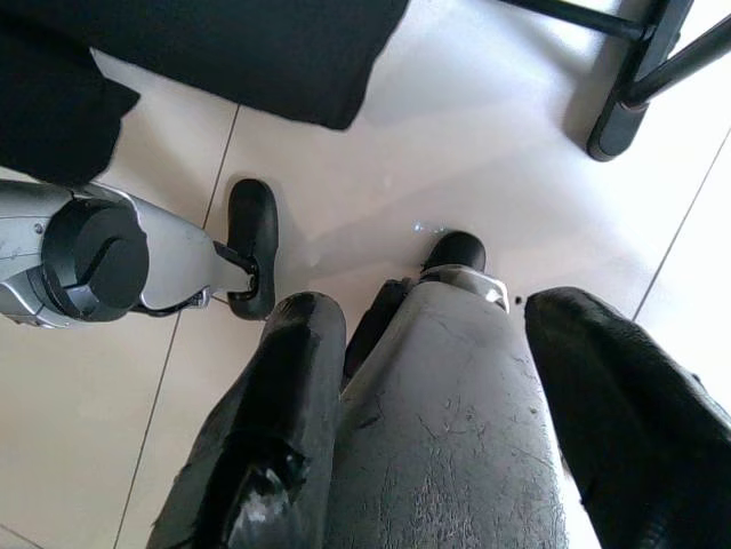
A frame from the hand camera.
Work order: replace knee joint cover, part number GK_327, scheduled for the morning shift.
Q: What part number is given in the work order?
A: GK_327
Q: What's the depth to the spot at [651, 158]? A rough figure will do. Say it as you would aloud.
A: Fifty-two centimetres
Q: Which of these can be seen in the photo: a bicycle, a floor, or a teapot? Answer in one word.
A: Floor
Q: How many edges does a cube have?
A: 12 edges
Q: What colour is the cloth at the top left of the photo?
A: Black
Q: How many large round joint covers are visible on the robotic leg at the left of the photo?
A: There is one large round joint cover.
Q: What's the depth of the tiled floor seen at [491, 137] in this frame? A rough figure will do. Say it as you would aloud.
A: Fifty-five centimetres
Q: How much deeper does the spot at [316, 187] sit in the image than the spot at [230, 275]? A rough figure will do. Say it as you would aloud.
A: Eight centimetres
